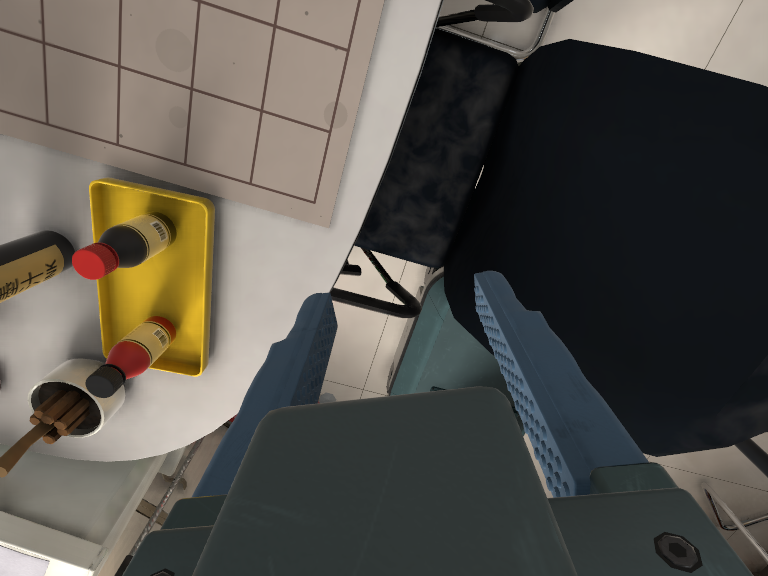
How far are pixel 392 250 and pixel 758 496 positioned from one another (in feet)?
6.747

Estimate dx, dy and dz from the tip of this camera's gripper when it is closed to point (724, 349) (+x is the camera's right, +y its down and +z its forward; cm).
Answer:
(23.5, 3.9, 11.9)

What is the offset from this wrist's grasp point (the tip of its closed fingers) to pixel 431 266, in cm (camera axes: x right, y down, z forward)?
(9.0, -5.0, 66.0)

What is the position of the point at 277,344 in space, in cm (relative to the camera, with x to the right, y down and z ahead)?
(-3.5, 1.9, 13.2)

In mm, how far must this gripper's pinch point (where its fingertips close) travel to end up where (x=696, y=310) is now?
271

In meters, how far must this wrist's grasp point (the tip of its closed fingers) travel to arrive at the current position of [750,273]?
0.270

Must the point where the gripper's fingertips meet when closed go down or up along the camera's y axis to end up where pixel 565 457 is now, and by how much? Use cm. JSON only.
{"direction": "down", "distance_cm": 2.7}

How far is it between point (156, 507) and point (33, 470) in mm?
568

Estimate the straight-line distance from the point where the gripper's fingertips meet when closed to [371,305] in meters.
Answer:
0.460

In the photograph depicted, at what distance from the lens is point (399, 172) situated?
2.441 ft

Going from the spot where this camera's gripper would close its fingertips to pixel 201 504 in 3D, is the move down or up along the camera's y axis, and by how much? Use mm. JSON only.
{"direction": "down", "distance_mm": 35}

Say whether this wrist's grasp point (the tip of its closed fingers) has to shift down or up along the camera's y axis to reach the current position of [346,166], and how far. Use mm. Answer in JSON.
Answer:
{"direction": "up", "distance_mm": 141}

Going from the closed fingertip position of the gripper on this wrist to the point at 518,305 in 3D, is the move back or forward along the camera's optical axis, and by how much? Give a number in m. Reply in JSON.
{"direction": "back", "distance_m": 0.037}

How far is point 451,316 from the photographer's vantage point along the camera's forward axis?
3.623ft

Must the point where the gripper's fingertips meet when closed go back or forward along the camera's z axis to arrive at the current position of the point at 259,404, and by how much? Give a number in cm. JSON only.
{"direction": "back", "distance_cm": 6.4}

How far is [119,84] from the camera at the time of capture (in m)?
0.415

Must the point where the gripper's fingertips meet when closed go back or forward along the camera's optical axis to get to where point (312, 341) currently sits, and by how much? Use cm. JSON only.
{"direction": "back", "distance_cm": 3.7}

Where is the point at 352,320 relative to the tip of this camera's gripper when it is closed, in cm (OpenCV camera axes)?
(-11.9, 10.9, 124.2)

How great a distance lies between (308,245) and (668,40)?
1176mm

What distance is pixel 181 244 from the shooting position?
19.11 inches
